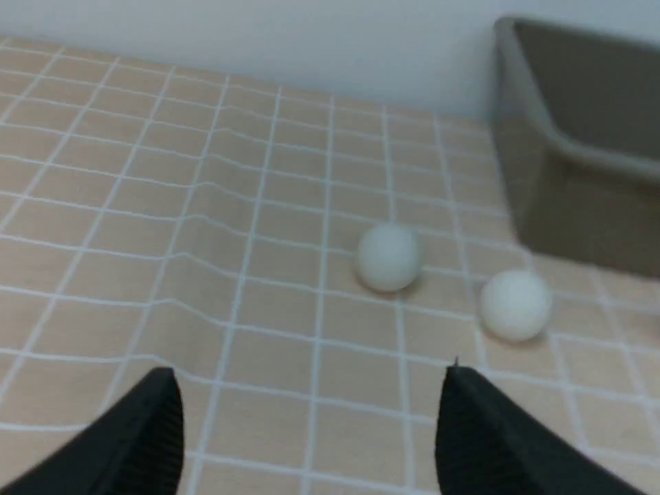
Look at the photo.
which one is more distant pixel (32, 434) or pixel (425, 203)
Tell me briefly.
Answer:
The farther one is pixel (425, 203).
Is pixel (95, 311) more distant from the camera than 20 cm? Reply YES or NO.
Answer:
YES
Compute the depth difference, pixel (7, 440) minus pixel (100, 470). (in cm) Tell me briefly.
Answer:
17 cm behind.
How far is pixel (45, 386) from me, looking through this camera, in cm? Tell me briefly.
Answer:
I'd say 27 cm.
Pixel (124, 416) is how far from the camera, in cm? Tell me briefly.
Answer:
Close to 9 cm.
